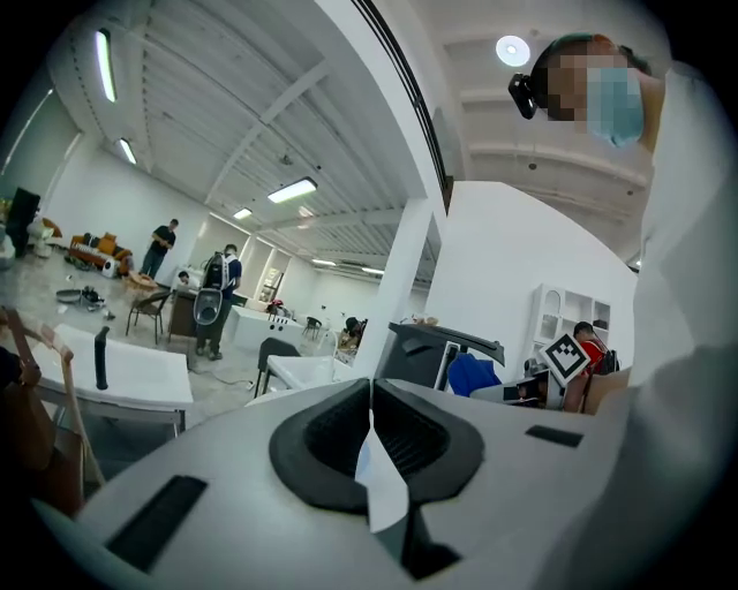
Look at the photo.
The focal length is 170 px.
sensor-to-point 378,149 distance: 1.52 metres
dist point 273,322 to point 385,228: 2.76 metres
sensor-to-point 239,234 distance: 4.40 metres
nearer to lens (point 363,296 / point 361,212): point 361,212
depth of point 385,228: 3.12 metres
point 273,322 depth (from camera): 3.08 metres
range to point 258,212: 3.90 metres
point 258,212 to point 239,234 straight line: 1.18 metres
